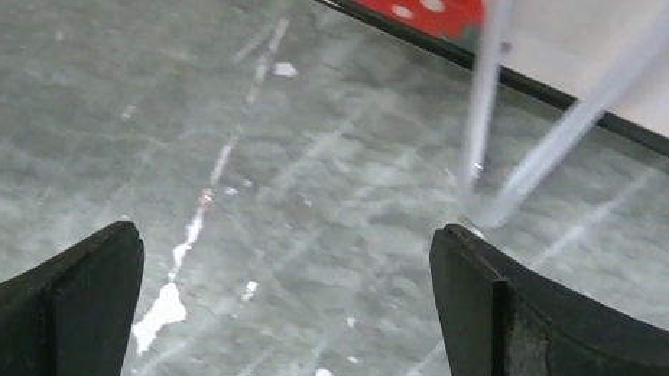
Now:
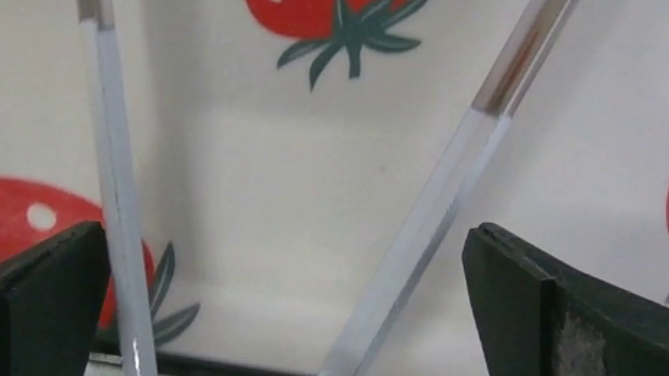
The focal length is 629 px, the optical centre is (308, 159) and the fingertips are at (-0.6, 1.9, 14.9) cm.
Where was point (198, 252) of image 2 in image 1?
[522, 9]
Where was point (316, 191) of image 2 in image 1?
out of view
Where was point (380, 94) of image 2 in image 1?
out of view
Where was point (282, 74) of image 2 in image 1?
out of view
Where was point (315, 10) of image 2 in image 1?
out of view
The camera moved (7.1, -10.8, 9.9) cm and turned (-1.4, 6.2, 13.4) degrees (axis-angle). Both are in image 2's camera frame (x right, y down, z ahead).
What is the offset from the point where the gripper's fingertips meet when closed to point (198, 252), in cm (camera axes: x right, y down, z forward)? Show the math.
Same point in image 1: (522, 9)
Lens distortion: small
With the camera's turn undone = (522, 9) rotated by (1.4, -6.2, -13.4) degrees = (409, -40)
Disparity in y = -40 - 252 = -292 px
Pixels from centre = -40 - 159 = -199 px
Depth = (focal length × move down - pixels from centre × move ahead) / disparity = (629 × (-10.8) - (-199) × 9.9) / (-292) = (-6793.2 - (-1970.1)) / (-292) = -4823.1 / (-292) = 16.5 cm
Right of the camera = (x - centre x) × depth / focal length = (198 - 308) × 16.5 / 629 = -2.9 cm
Down from the camera = (y - centre y) × depth / focal length = (252 - 159) × 16.5 / 629 = 2.4 cm
From the fingertips = (right, down, depth) - fingertips = (-2.9, 2.4, 16.5) - (-0.6, 1.9, 14.9) = (-2.3, 0.5, 1.6) cm
Between the fingers? maybe
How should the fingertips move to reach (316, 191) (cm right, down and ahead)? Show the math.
Same point in image 1: out of view, so can't triangulate
Estimated depth ≈ 16.9 cm
Right of the camera = (x - centre x) × depth / focal length = (316 - 308) × 16.9 / 629 = 0.2 cm
Down from the camera = (y - centre y) × depth / focal length = (191 - 159) × 16.9 / 629 = 0.9 cm
From the fingertips = (right, down, depth) - fingertips = (0.2, 0.9, 16.9) - (-0.6, 1.9, 14.9) = (0.8, -1.0, 2.0) cm
Between the fingers? no
